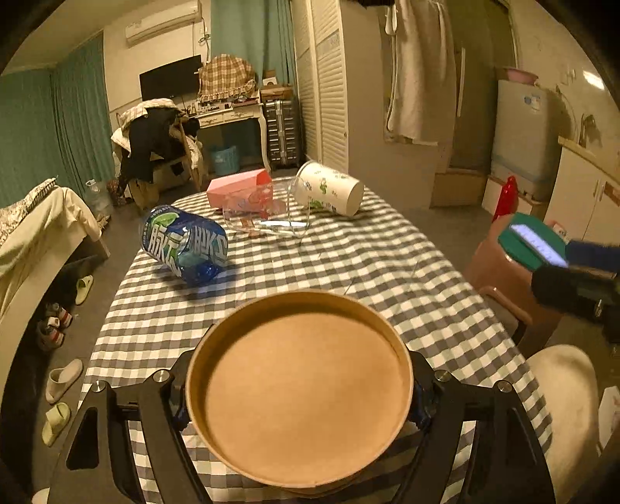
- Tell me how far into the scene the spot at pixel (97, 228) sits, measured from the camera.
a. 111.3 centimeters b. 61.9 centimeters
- a
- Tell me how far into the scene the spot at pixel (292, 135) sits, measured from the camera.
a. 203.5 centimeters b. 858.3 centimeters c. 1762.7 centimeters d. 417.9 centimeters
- a
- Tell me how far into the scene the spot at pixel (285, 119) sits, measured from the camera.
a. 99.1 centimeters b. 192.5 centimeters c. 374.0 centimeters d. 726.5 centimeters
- b
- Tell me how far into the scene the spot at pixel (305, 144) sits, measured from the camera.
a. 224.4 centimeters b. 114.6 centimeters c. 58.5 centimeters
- a
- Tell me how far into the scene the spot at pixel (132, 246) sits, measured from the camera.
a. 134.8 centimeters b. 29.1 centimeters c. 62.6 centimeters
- a
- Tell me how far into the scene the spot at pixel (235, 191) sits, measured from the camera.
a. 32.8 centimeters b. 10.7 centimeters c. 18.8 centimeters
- a
